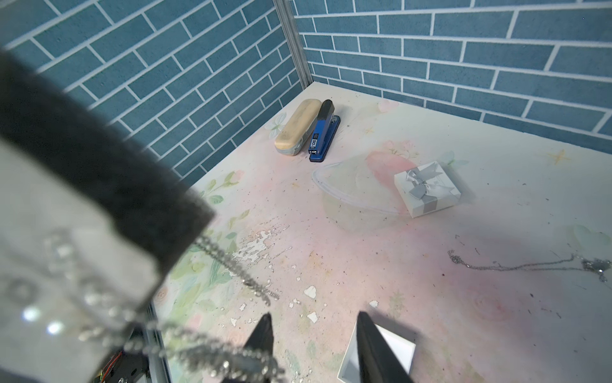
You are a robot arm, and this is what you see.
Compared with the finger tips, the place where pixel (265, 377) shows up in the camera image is lower.
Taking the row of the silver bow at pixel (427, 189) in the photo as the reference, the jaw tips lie below it.
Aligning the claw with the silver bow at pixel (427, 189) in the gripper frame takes 19 centimetres right and 6 centimetres down.
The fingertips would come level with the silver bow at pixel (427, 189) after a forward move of 26 centimetres.
